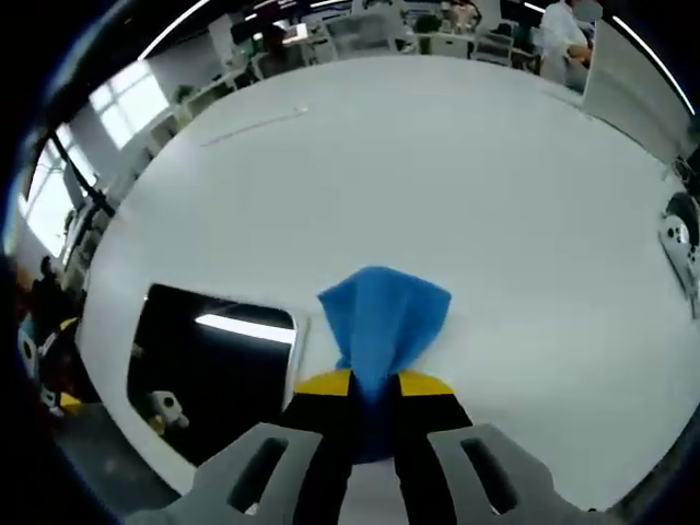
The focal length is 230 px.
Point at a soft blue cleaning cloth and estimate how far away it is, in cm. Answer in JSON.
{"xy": [385, 312], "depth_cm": 10.6}
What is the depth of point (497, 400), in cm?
11.0
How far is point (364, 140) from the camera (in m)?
0.258
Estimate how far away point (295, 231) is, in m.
0.199
